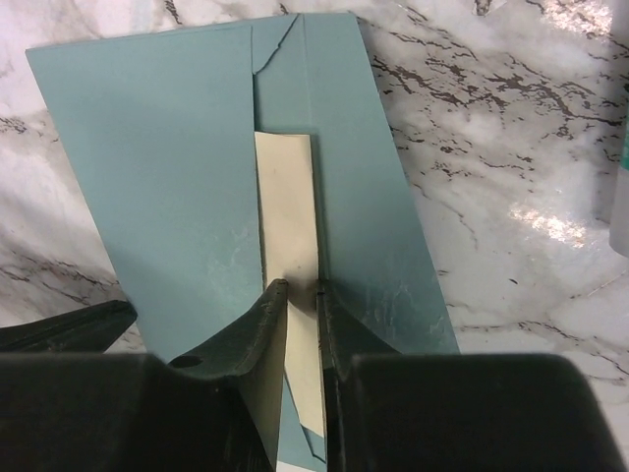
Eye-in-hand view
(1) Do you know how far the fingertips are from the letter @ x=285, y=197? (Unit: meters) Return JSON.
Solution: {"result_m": 0.037}
